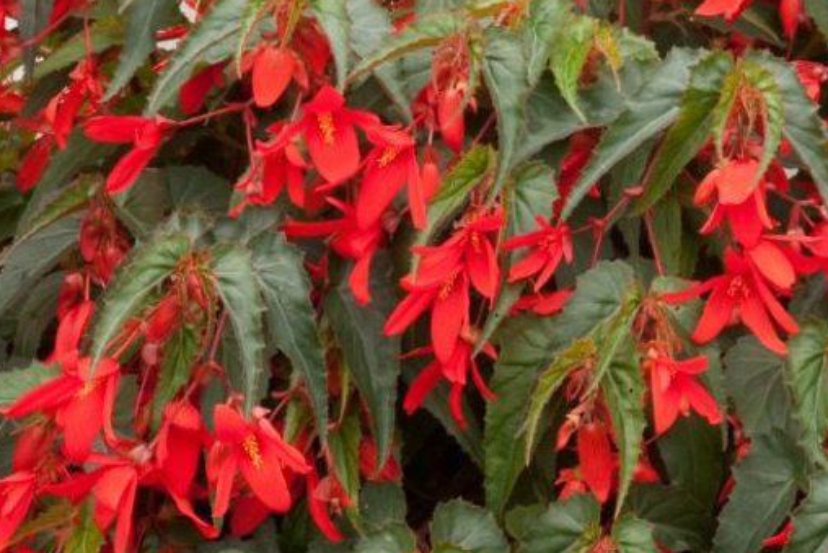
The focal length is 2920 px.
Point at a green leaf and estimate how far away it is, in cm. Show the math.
Pixel: (533, 362)
Opposite edges: (488, 503), (605, 261)
Apparent size = √((605 - 488)² + (503 - 261)²) = 269 px
Actual size ≈ 12.3 cm
Distance = focal length × actual size / apparent size = 2920 × 12.3 / 269 = 133.5 cm
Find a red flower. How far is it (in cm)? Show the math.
Pixel: (449, 283)
Opposite edges: (398, 333), (493, 214)
Apparent size = √((493 - 398)² + (333 - 214)²) = 152 px
Actual size ≈ 6.8 cm
Distance = focal length × actual size / apparent size = 2920 × 6.8 / 152 = 130.6 cm
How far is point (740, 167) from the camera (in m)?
1.28
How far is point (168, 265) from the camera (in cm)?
129.5
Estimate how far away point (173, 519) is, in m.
1.40
